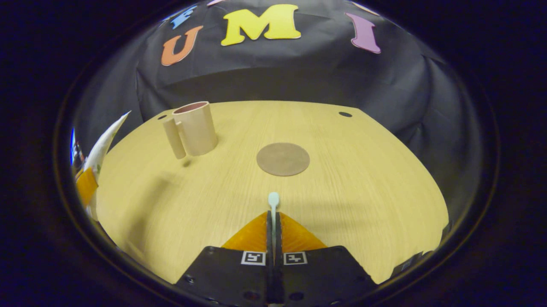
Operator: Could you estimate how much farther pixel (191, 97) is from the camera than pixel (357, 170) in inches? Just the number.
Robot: 14.4
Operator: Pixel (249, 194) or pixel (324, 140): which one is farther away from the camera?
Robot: pixel (324, 140)
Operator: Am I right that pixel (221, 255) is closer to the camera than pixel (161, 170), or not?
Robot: yep
